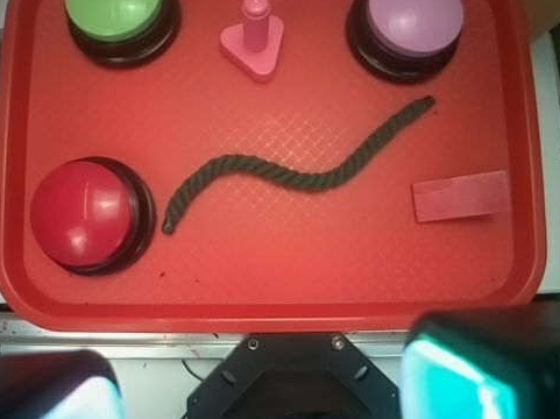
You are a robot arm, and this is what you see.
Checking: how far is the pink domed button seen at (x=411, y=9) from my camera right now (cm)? Approx. 26.4 cm.
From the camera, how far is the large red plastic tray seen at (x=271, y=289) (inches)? Approx. 11.2 in.
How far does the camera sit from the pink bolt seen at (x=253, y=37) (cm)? Approx. 26.5 cm.
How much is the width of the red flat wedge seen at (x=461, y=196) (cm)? Approx. 3.0 cm.
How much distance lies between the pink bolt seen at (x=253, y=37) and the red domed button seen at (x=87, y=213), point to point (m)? Approx. 0.164 m.
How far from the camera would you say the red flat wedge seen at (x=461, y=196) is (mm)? Approx. 281 mm.
